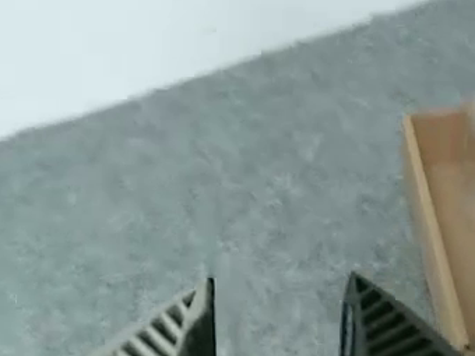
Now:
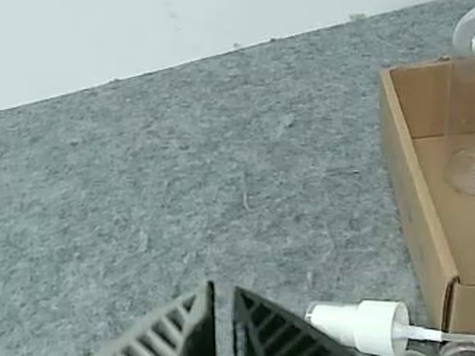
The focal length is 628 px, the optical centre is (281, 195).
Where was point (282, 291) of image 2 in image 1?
[324, 322]
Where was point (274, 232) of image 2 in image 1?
[314, 262]
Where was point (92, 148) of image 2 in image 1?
[145, 168]
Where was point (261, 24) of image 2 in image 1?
[287, 28]
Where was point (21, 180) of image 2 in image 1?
[87, 203]
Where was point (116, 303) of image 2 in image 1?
hidden
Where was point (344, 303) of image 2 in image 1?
hidden
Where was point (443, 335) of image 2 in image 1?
out of view
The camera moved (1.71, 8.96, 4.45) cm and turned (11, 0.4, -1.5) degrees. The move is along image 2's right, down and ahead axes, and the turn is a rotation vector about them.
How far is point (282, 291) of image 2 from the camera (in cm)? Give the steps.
Match in image 1: (324, 322)
Lens distortion: small
Corrected for the turn = (324, 322) rotated by (-11, -0.4, 1.5) degrees = (317, 455)
Parallax in y = 455 - 291 = 164 px
Pixels from centre = 455 - 195 = 260 px
Depth = (focal length × move down - pixels from centre × move ahead) / parallax = (628 × 8.96 - 260 × 4.45) / 164 = (5626.88 - 1157) / 164 = 4469.88 / 164 = 27.3 cm
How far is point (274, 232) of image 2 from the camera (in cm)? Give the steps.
Match in image 1: (314, 262)
Lens distortion: small
Corrected for the turn = (314, 262) rotated by (-11, -0.4, 1.5) degrees = (307, 389)
Parallax in y = 389 - 232 = 157 px
Pixels from centre = 389 - 195 = 194 px
Depth = (focal length × move down - pixels from centre × move ahead) / parallax = (628 × 8.96 - 194 × 4.45) / 157 = (5626.88 - 863.3) / 157 = 4763.58 / 157 = 30.3 cm
